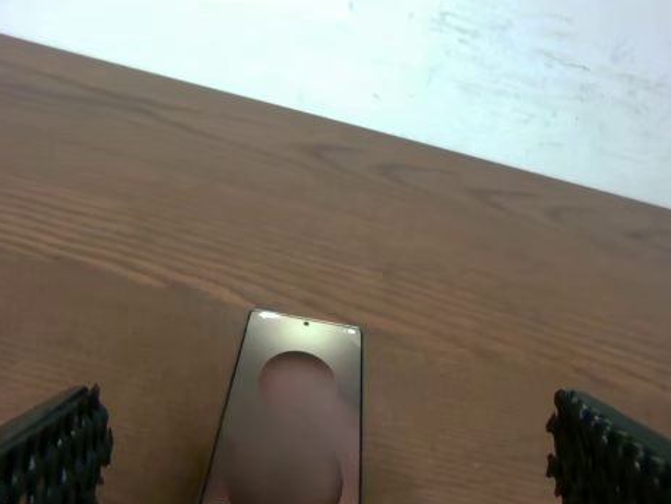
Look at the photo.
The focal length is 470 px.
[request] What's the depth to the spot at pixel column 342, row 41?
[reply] 55 cm.
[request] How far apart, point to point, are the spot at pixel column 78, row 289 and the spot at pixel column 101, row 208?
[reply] 9 cm.
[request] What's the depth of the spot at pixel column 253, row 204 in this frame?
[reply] 42 cm.
